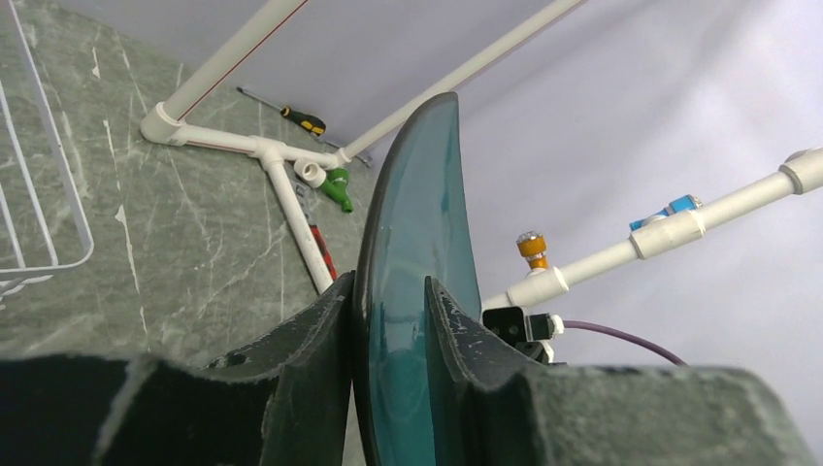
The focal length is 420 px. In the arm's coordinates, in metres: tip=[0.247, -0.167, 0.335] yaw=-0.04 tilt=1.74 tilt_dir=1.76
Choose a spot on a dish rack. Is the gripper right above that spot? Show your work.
Dish rack: at (26, 276)
Going straight down, the gripper lands at: (393, 284)
Error right in the image ≈ -0.089 m
Error up in the image ≈ 0.140 m
Image right, in the arm's axes = (cos(yaw), sin(yaw)) = (cos(-0.04), sin(-0.04)) = (0.999, -0.040)
Image up, in the arm's axes = (-sin(yaw), cos(yaw)) = (0.040, 0.999)
Move = error right * image right + error up * image up = -0.089 * (0.999, -0.040) + 0.140 * (0.040, 0.999) = (-0.083, 0.143) m
New position = tip + move = (0.247, -0.167) + (-0.083, 0.143) = (0.164, -0.024) m
Distance to move = sqrt((-0.083)^2 + 0.143^2) = 0.165 m
Lined up (within 0.02 m)? 0.165 >= 0.02, so no
